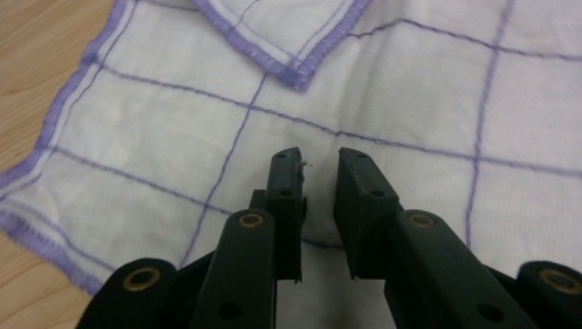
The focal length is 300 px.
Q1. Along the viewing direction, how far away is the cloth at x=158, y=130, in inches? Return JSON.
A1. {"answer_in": 5.3}

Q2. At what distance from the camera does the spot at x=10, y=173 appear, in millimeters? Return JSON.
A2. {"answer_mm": 142}

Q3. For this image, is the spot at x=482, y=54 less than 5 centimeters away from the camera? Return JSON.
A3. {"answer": false}

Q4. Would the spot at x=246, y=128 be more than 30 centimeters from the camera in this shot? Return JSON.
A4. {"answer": false}

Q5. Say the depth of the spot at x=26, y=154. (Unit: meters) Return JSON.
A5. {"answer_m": 0.144}

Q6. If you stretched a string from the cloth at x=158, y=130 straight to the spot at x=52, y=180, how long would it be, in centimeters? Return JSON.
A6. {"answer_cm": 5.5}

